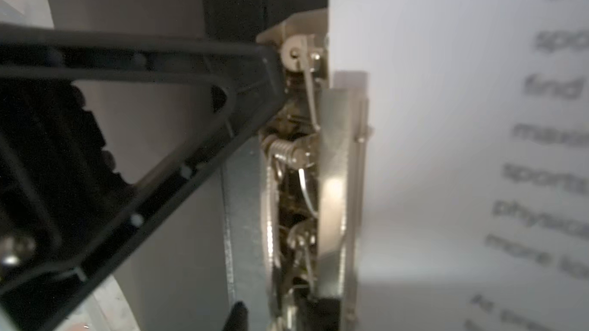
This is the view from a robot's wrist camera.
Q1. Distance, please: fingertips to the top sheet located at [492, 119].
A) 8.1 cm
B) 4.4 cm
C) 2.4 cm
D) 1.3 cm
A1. A

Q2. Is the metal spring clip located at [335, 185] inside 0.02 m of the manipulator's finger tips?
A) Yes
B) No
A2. B

